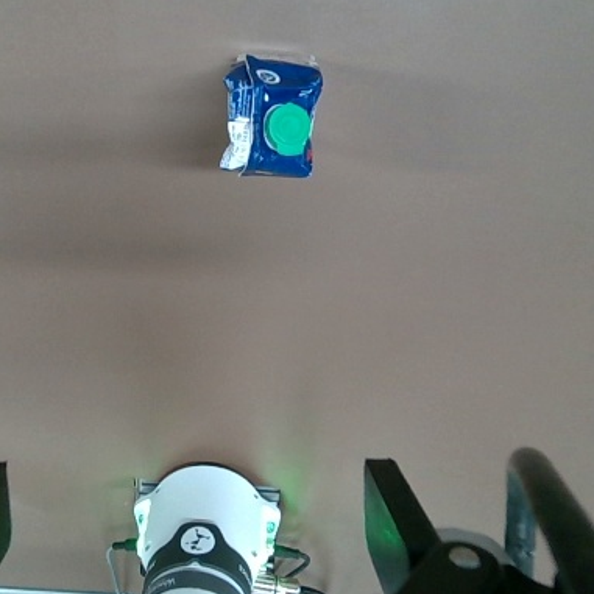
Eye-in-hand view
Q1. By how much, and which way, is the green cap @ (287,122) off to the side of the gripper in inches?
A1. right: 2.1 inches

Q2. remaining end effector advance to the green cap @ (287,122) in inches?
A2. 10.2 inches

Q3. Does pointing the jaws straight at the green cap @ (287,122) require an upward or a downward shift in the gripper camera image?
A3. up

